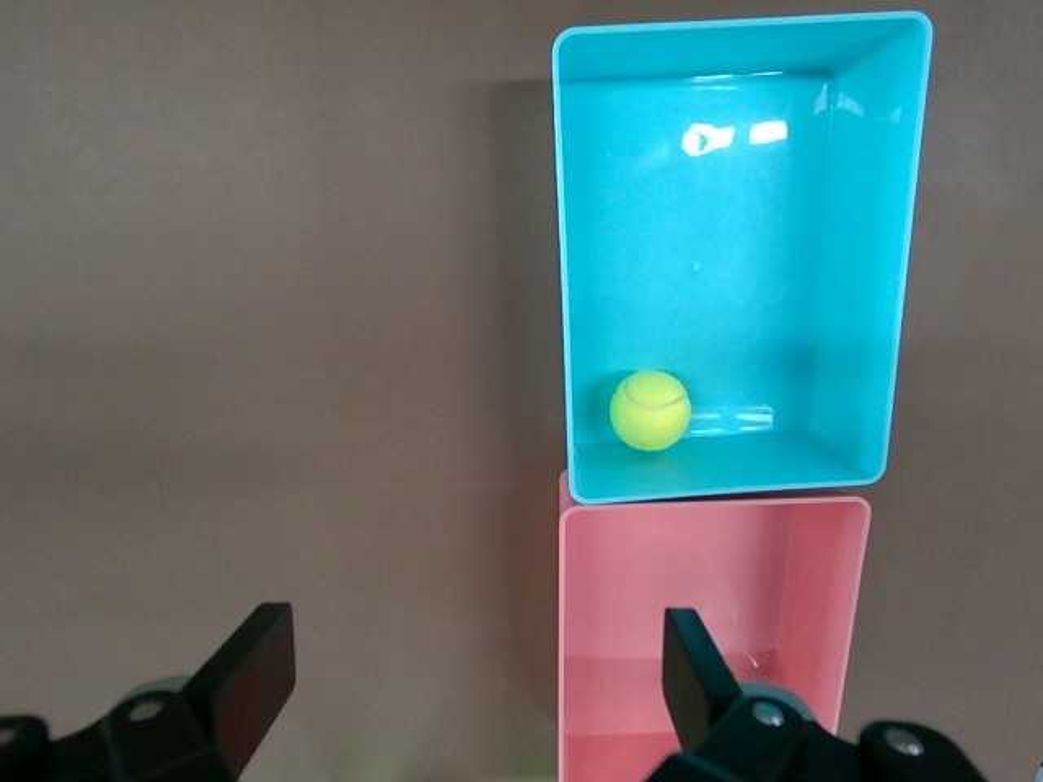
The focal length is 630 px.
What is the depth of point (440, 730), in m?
0.631
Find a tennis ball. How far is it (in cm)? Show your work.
Pixel: (649, 411)
Edge pixels: (610, 410), (690, 410)
Apparent size = 690 − 610 = 80 px
True size ≈ 6.4 cm
Depth = focal length × true size ÷ apparent size = 630 × 6.4 ÷ 80 = 50.4 cm
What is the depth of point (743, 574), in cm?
59.6
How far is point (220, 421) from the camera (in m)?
0.539
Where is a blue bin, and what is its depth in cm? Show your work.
Pixel: (740, 155)
Edge pixels: (560, 264), (909, 251)
Apparent size = √((909 − 560)² + (264 − 251)²) = 349 px
True size ≈ 25.1 cm
Depth = focal length × true size ÷ apparent size = 630 × 25.1 ÷ 349 = 45.3 cm
